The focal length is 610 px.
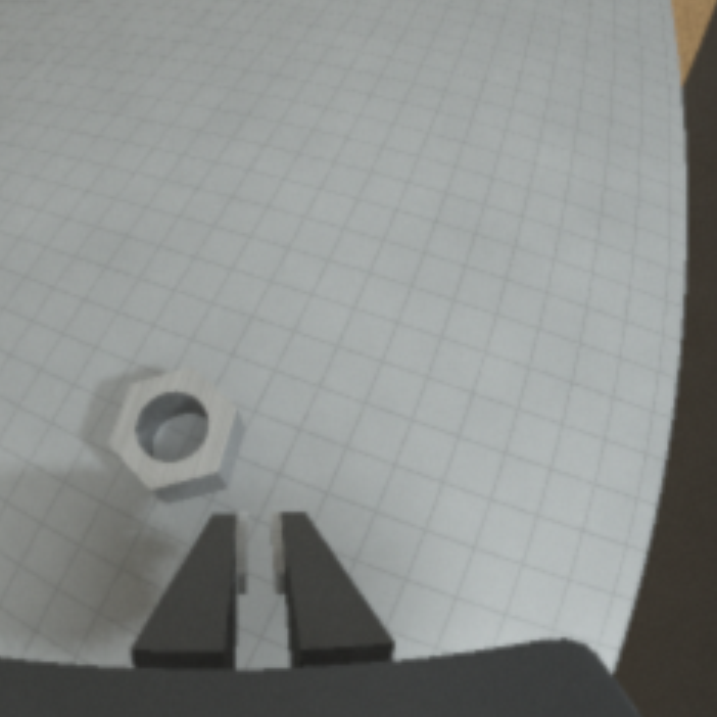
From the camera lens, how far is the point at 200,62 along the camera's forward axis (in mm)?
308

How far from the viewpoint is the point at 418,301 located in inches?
9.38

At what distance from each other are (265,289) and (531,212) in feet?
0.399

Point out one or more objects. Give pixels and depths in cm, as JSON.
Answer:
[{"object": "nut", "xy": [166, 405], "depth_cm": 20.5}]

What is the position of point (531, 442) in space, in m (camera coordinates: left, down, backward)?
(-0.062, 0.030, -0.213)

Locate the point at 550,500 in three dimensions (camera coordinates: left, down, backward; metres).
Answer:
(-0.067, 0.049, -0.204)

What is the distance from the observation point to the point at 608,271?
9.74 inches

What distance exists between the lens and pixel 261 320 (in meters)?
0.233

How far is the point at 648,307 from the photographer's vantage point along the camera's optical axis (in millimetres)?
240

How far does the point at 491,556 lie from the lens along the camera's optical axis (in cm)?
19.5

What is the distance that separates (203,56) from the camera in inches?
12.23

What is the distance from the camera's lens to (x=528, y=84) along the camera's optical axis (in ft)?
0.991
